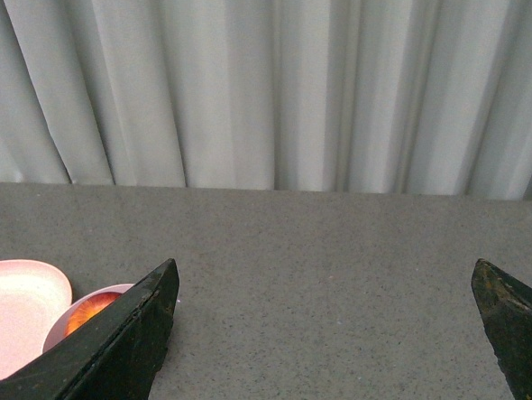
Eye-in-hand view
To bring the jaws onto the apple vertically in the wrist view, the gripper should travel 23.4 cm down.
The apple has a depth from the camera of 38.6 cm.
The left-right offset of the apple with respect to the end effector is 22.3 cm to the left.
